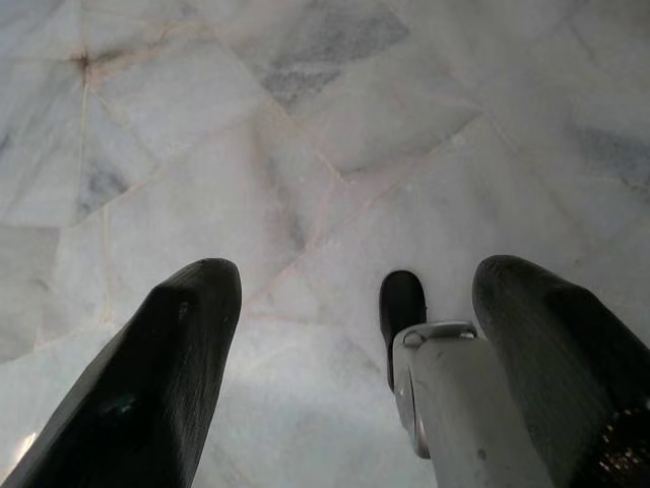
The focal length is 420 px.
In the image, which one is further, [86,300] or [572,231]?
[86,300]

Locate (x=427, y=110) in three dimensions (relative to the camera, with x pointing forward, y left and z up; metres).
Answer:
(0.674, -0.166, 0.216)

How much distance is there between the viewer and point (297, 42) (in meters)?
0.714

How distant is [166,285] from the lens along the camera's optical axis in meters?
0.077

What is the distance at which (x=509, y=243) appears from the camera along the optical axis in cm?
64.2

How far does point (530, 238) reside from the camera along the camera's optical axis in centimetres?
64.0

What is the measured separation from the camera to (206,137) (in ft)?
2.357

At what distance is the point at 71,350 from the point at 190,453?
793mm

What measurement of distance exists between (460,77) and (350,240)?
323 mm

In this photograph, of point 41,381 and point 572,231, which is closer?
point 572,231

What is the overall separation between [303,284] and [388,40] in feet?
1.429

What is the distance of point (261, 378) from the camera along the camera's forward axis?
669 millimetres

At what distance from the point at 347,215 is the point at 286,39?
0.330 m

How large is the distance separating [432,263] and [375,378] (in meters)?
0.203

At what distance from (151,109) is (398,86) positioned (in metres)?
0.441

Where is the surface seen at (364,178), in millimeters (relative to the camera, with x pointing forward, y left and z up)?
(676, -62, 104)

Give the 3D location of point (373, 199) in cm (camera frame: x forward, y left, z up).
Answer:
(67.2, -7.6, 6.8)

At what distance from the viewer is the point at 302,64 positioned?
70.8 centimetres

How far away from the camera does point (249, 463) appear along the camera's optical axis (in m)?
0.663

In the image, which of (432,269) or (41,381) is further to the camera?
(41,381)

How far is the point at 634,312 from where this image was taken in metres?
0.614
